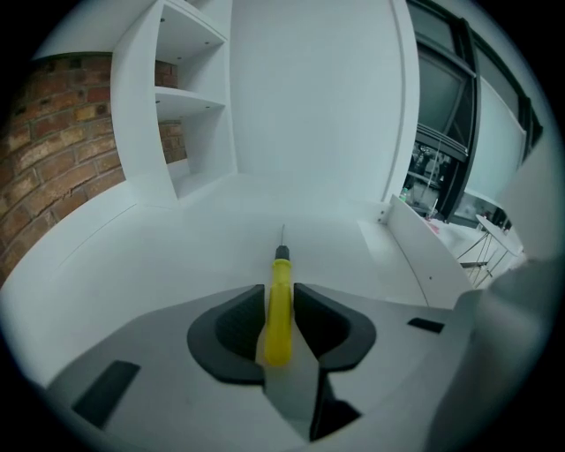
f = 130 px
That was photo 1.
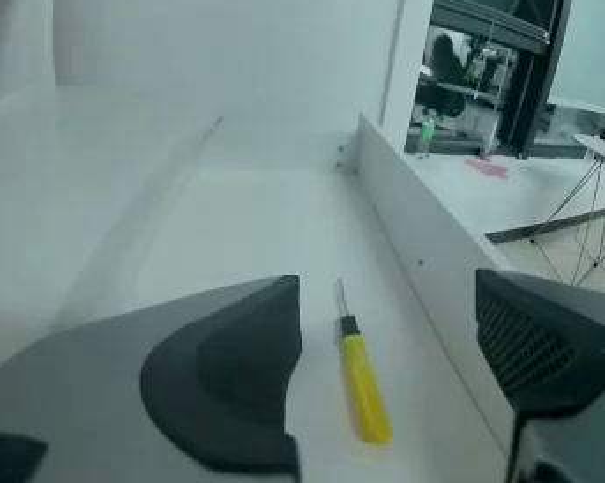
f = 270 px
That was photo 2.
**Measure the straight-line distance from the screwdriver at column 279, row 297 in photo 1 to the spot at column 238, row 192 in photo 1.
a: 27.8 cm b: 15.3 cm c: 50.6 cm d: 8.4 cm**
a

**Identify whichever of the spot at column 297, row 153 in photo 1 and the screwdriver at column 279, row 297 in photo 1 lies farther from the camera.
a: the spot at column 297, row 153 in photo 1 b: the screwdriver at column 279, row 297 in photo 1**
a

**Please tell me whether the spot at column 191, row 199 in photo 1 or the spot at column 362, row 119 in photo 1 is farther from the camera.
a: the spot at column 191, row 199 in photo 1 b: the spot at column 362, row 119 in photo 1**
b

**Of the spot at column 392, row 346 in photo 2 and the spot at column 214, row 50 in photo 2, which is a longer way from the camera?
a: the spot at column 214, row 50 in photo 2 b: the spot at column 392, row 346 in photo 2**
a

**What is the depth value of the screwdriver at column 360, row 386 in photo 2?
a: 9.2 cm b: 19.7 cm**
b

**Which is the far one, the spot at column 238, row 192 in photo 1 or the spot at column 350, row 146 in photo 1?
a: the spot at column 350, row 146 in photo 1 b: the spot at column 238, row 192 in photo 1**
a

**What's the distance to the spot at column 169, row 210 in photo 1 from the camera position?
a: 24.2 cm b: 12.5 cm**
a

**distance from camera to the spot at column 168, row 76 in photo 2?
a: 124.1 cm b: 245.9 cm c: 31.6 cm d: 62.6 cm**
d

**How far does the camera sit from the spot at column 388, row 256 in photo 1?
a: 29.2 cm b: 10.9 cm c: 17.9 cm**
a

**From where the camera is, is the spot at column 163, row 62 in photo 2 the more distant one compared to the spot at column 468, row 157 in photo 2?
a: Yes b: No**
b

